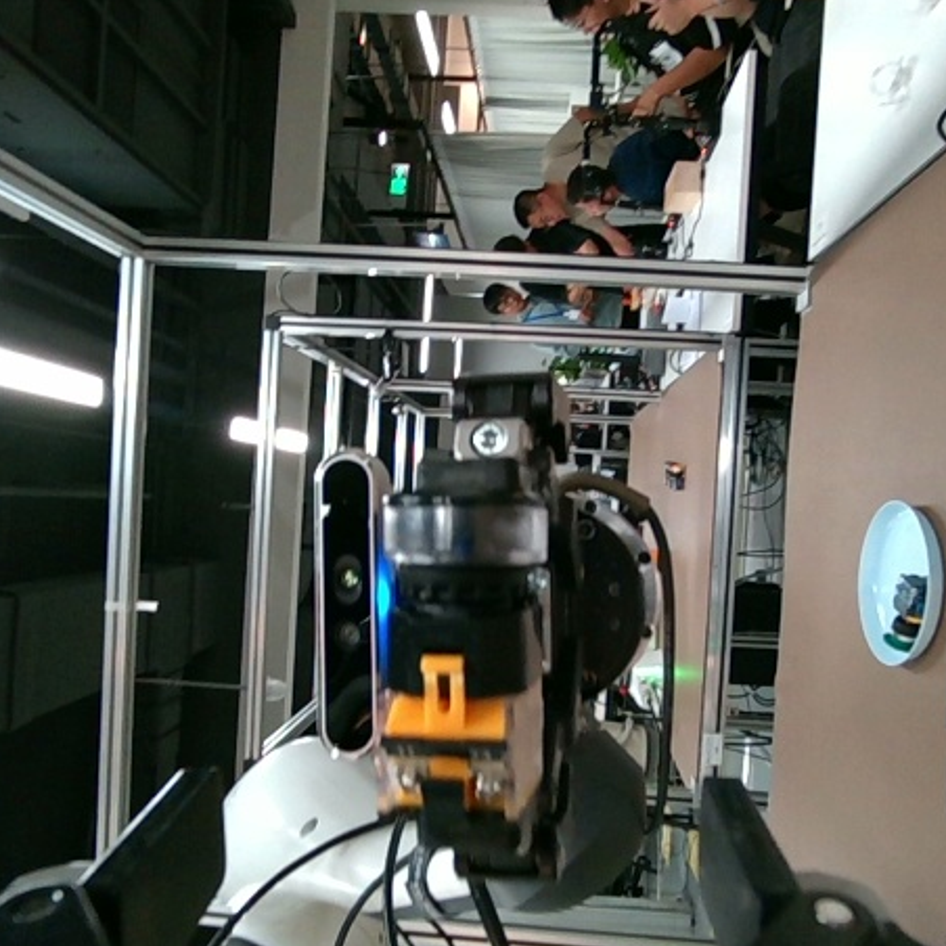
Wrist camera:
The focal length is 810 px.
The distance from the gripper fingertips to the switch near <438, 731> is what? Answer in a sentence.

From the fingertips, the distance to the switch near <438, 731> comes to 1.4 cm.

